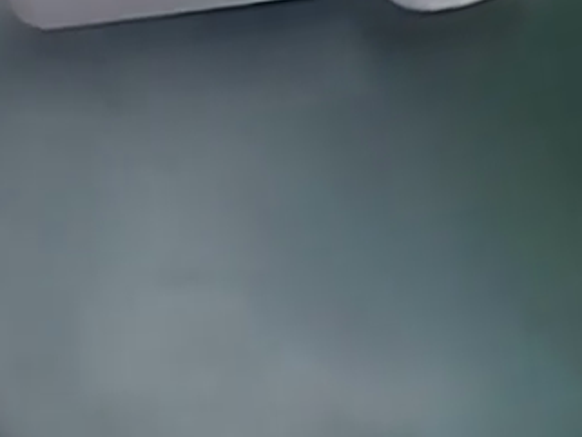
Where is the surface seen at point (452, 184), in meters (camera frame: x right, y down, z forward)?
(0.047, -0.010, 0.361)

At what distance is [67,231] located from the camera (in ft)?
1.184

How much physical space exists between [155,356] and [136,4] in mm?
106

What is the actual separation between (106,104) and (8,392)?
0.294 feet

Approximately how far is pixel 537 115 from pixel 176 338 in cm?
12.5

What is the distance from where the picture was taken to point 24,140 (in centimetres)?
35.8

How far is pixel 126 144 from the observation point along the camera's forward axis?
1.185ft

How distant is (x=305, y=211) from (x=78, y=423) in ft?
0.295

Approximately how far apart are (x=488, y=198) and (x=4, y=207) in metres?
0.143

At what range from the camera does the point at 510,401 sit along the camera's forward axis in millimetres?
356

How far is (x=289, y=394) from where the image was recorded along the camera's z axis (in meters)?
0.358

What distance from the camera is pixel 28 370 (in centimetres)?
35.3

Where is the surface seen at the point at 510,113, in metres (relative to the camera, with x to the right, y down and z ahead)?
(0.064, -0.031, 0.366)

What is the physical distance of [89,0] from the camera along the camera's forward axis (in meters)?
0.360

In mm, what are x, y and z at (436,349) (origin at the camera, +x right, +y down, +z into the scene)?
(41, 37, 358)

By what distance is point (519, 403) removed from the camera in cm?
35.6

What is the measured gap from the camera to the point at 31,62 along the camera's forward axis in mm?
363

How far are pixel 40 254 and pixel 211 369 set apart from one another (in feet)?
0.200
